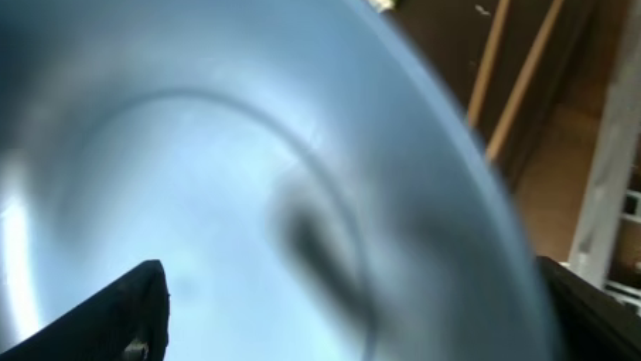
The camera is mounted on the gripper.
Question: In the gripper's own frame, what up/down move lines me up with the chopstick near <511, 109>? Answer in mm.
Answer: Down 63 mm

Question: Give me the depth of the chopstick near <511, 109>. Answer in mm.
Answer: 355 mm

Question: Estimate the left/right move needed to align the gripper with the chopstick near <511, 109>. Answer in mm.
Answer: Right 123 mm

